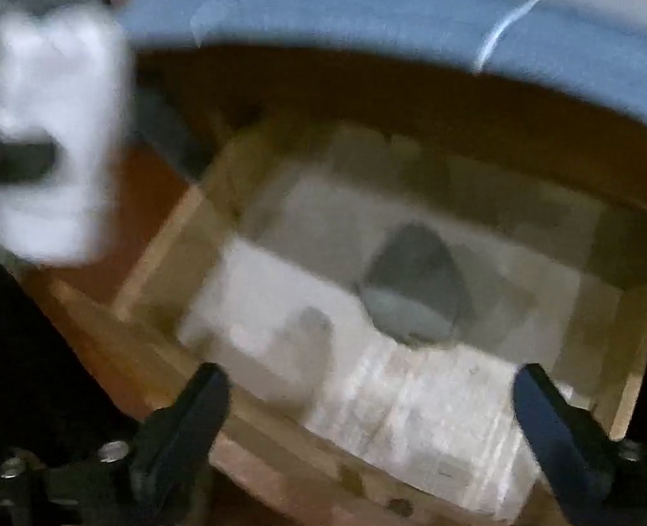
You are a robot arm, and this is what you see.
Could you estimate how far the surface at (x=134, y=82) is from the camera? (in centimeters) ~30.3cm
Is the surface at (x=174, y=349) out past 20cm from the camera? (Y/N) Y
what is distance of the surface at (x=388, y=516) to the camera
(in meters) ~0.164m
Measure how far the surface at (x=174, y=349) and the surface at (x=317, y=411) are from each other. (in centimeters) ~12.1cm
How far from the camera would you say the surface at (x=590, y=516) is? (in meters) ~0.056m
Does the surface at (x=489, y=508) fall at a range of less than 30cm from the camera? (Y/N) Y
